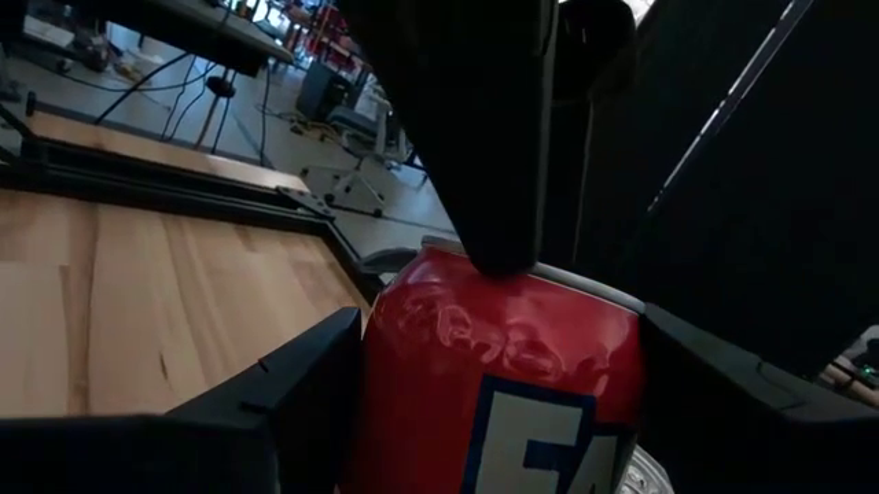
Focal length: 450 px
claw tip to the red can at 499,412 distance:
0.035 meters
